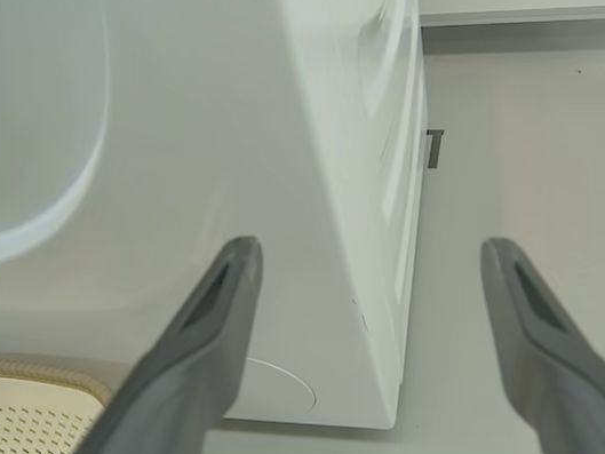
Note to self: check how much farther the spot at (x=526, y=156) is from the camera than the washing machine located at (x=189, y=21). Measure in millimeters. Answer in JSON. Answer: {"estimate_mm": 445}
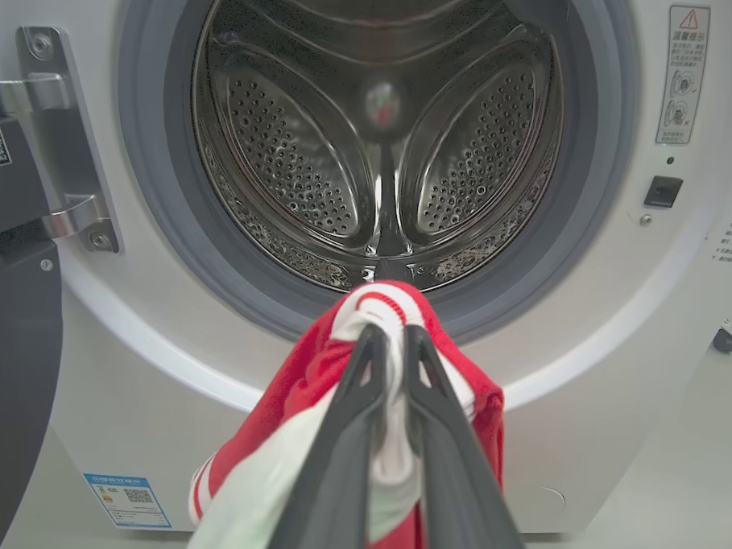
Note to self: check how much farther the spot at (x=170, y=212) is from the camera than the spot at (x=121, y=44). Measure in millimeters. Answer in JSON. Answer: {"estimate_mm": 53}
